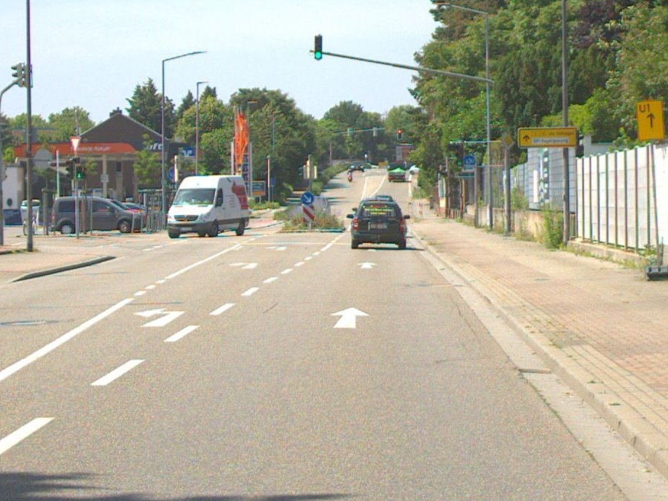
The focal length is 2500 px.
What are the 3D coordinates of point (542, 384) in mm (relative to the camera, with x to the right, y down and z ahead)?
(1705, 1092, 20459)

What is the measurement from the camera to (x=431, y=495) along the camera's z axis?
1264 centimetres

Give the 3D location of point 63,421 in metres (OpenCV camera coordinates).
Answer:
(-1.80, 1.13, 16.62)

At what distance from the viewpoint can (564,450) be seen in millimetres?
15102

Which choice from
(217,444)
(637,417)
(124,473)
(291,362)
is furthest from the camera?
(291,362)

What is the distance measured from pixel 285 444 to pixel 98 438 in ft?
3.88

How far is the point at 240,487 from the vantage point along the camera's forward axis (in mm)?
12871

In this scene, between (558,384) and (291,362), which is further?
(291,362)

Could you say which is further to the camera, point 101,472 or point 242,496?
point 101,472

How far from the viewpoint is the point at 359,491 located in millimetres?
12807

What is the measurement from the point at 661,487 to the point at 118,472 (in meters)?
2.93

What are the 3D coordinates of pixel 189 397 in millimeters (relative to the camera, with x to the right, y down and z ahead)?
(-1085, 1096, 18677)

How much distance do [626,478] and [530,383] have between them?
6.94 metres

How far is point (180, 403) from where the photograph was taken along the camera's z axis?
18095 mm

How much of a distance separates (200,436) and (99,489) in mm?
2790

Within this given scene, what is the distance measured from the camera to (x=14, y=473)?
1347cm

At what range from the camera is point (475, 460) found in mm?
14438

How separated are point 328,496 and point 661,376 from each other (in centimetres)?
786

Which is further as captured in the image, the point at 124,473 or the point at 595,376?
the point at 595,376

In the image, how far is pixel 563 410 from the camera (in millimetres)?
18074

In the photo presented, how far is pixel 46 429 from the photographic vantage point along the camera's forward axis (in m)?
15.9

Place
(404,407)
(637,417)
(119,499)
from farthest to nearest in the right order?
(404,407) > (637,417) > (119,499)

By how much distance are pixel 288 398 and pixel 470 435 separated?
9.77 ft
